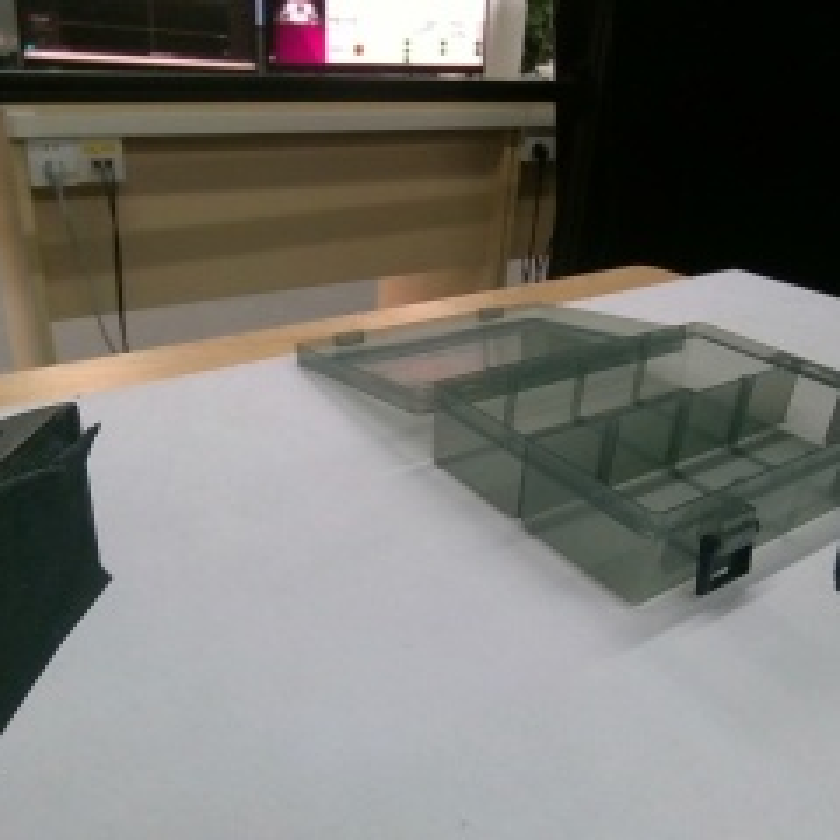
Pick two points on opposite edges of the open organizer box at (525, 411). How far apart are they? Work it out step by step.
Actual size ≈ 28.5 cm
Opposite edges: (335, 343), (819, 517)
Size in the image = sqrt((819 - 335)^2 + (517 - 343)^2) = 514 px
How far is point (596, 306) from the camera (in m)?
0.600
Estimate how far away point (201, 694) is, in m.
0.234
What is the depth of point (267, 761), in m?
0.213
